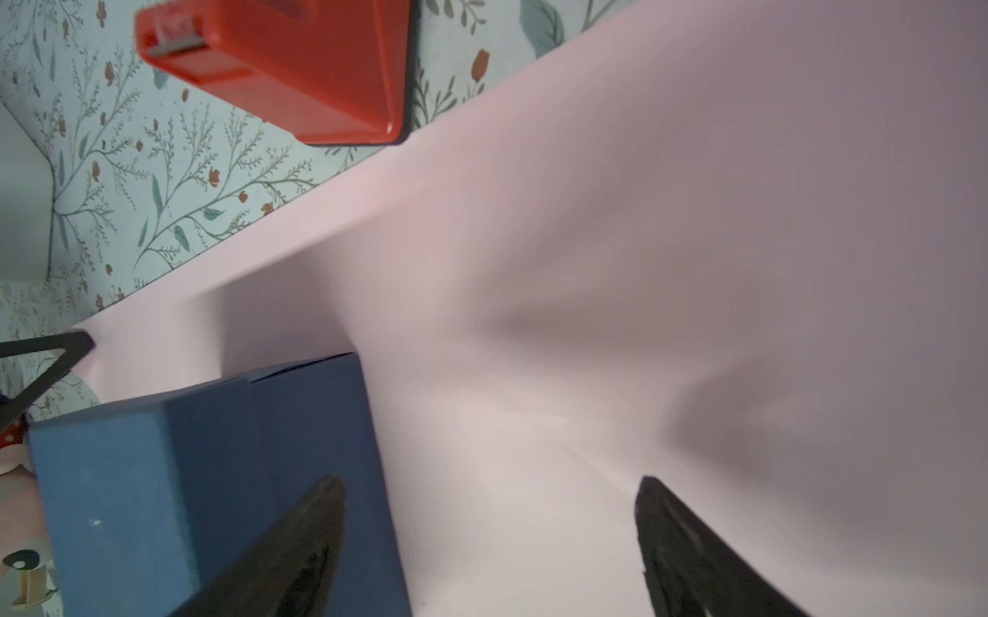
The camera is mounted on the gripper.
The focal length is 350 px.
Does the gift box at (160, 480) appear on the left or right relative to the tool tip? Tell me briefly.
left
Measure how far the red tape dispenser is from the gripper's fingertips. Answer in a sentence.
The fingertips are 13.0 cm from the red tape dispenser.
Which direction, left or right, aligns the end effector with the wrapping paper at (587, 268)? Answer in a sentence.
For the wrapping paper, it's right.
What is the forward (approach-axis) distance from the jaw tips to the wrapping paper? Tell me briefly.
4.9 cm from the fingertips.
